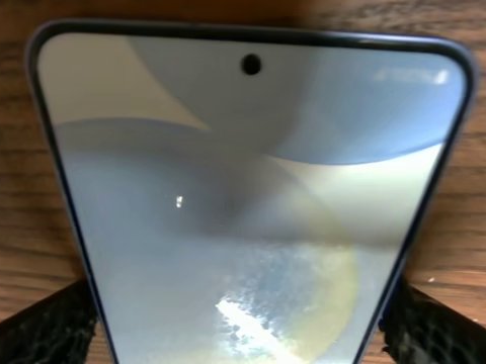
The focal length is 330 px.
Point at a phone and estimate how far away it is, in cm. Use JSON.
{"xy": [251, 141], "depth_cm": 6.5}
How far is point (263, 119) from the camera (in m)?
0.063
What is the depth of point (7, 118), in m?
0.067
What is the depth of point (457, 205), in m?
0.077
